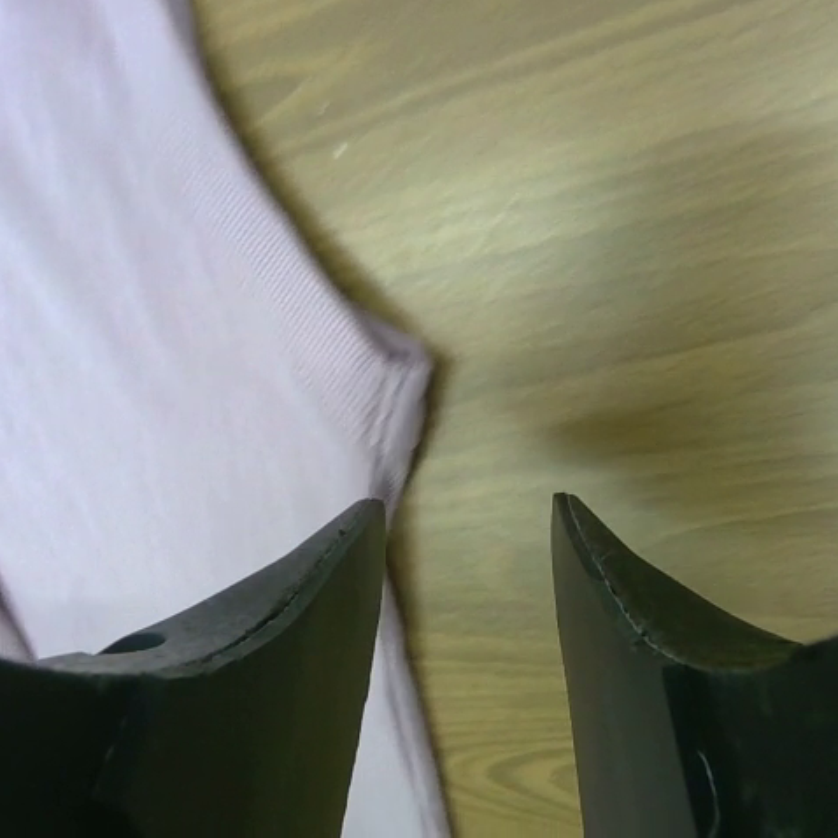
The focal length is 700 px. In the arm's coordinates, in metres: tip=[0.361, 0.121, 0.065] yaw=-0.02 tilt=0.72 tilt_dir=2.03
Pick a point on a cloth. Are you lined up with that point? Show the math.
Cloth: pixel (162, 400)
Spot straight below the gripper: (523, 462)
Gap right in the image ≈ -0.122 m
Gap up in the image ≈ 0.009 m
Image right, in the arm's axes = (cos(yaw), sin(yaw)) = (cos(-0.02), sin(-0.02)) = (1.000, -0.020)
Image up, in the arm's axes = (-sin(yaw), cos(yaw)) = (0.020, 1.000)
Move = gap right × image right + gap up × image up = -0.122 × (1.000, -0.020) + 0.009 × (0.020, 1.000) = (-0.122, 0.011) m
Goal = tip + move = (0.361, 0.121) + (-0.122, 0.011) = (0.239, 0.132) m
Distance to move = √((-0.122)² + 0.011²) = 0.122 m
Lined up (within 0.02 m)? 0.122 ≥ 0.02, so no
